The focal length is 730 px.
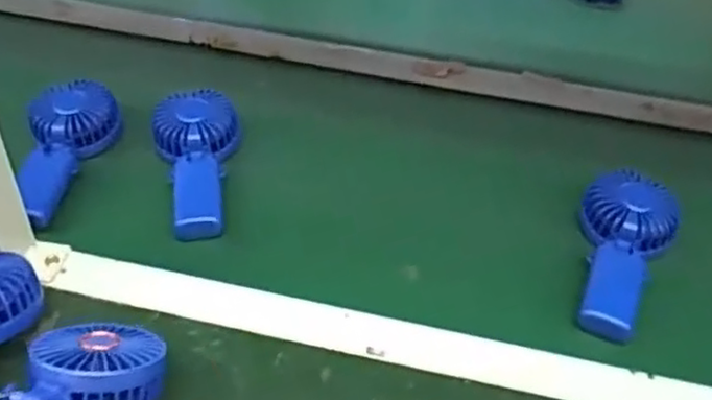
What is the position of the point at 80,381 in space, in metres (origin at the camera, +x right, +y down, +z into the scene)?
(-0.175, 0.115, 0.472)

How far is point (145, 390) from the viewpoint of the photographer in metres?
0.494

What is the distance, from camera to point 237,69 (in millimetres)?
875

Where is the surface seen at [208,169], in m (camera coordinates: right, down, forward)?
(-0.144, -0.030, 0.705)

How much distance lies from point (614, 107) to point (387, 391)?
1.575ft

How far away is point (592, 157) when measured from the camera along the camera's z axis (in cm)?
88.8

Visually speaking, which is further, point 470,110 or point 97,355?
point 470,110

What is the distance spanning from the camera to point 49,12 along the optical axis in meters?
0.864

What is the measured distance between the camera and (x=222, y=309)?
23.60 inches

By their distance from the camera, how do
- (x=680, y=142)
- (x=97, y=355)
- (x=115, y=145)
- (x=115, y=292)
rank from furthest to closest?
1. (x=680, y=142)
2. (x=115, y=145)
3. (x=115, y=292)
4. (x=97, y=355)

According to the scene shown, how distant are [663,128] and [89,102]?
648 millimetres

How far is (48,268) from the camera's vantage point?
61.4cm

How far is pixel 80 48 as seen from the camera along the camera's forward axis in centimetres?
86.4

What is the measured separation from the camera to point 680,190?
847 mm

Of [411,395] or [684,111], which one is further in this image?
[684,111]

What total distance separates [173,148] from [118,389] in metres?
0.299

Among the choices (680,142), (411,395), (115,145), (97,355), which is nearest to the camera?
(97,355)

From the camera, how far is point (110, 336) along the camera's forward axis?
0.509 meters

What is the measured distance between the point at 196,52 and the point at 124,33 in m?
0.093

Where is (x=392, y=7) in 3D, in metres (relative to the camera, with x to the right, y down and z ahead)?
(0.059, -0.317, 1.173)

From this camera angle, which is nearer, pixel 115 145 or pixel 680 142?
pixel 115 145

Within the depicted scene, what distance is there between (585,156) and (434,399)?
1.509 ft
